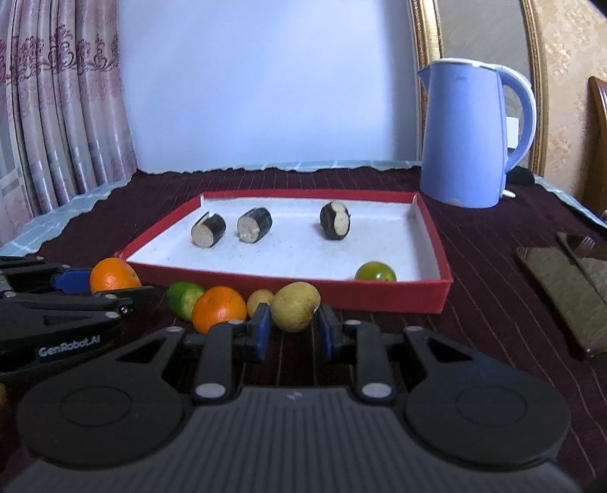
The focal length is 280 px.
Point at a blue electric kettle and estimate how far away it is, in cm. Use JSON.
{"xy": [466, 161], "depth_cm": 35.6}
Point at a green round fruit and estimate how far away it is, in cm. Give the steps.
Pixel: (371, 271)
Edges: (357, 270), (394, 271)
Size in the image = sqrt((394 - 357)**2 + (271 - 270)**2) = 37 px
Real size ~ 2.9 cm
Depth = focal length * real size / size in the image = 280 * 2.9 / 37 = 21.9 cm
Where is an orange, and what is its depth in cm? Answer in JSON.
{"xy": [220, 303], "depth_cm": 19.6}
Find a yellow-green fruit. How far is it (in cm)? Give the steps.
Pixel: (294, 307)
Edges: (281, 329), (306, 282)
Size in the image = sqrt((306 - 281)**2 + (329 - 282)**2) = 53 px
Real size ~ 2.7 cm
Depth = focal length * real size / size in the image = 280 * 2.7 / 53 = 14.3 cm
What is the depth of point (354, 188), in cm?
47.5
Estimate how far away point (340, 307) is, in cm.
21.7
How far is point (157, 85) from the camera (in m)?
0.949
